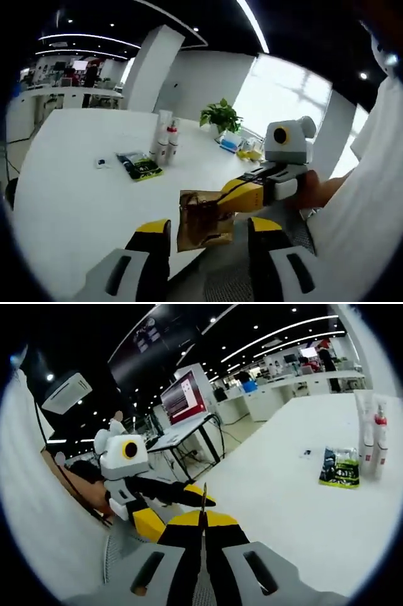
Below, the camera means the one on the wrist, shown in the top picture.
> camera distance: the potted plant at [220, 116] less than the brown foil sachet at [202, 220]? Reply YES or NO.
NO
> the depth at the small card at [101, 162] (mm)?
roughly 302 mm
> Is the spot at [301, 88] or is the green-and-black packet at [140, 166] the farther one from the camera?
the spot at [301, 88]
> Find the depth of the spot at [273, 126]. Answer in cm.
roughly 18.4 cm
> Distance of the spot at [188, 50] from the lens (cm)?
roughly 279.2 cm
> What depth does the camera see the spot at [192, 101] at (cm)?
roughly 288.2 cm
